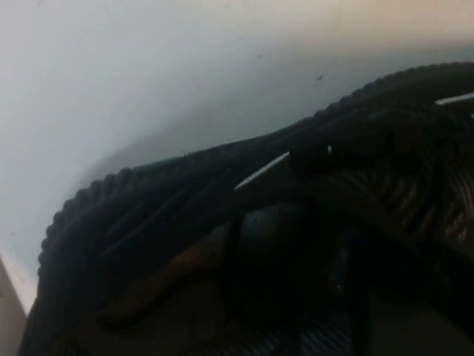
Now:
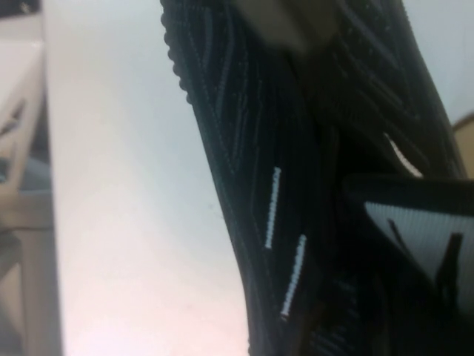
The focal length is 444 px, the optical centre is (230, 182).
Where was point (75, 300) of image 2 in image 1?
out of view
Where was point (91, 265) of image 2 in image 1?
out of view
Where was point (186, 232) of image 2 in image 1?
[144, 24]
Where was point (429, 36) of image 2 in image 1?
out of view
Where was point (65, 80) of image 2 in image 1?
out of view
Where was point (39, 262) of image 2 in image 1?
out of view
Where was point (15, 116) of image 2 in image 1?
out of view
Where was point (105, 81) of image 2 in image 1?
out of view
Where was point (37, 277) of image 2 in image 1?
out of view
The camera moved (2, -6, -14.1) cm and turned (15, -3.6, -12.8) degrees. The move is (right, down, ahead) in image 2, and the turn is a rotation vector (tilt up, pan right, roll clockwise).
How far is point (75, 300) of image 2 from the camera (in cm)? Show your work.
Match in image 1: out of view, so can't triangulate
Estimated depth: about 34.5 cm
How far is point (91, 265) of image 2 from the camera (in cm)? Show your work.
Match in image 1: out of view, so can't triangulate
Estimated depth: about 34.8 cm
